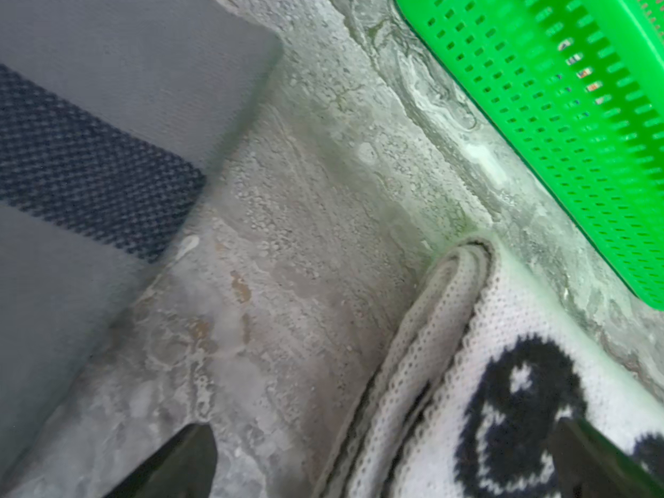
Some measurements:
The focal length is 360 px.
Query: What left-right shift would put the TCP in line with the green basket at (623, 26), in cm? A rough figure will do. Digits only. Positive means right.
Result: +8
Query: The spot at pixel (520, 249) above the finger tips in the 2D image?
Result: yes
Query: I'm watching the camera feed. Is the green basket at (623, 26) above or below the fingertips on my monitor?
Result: above
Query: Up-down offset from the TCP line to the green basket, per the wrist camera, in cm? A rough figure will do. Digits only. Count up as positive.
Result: +9
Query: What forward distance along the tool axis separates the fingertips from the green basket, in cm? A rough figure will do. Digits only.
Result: 7
